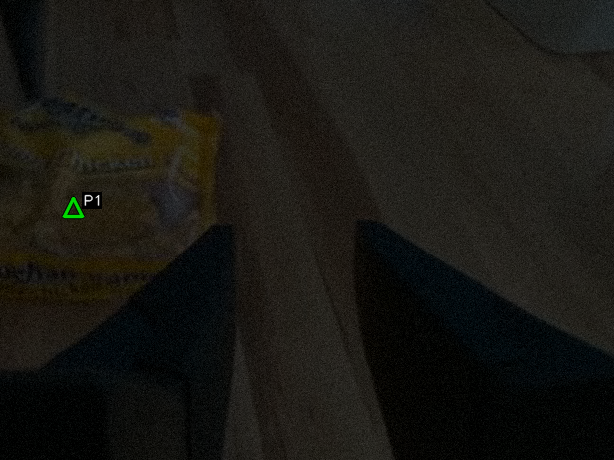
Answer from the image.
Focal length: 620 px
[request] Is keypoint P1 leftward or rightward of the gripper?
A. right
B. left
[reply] B
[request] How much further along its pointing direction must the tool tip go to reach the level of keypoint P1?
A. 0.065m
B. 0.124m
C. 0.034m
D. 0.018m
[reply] B
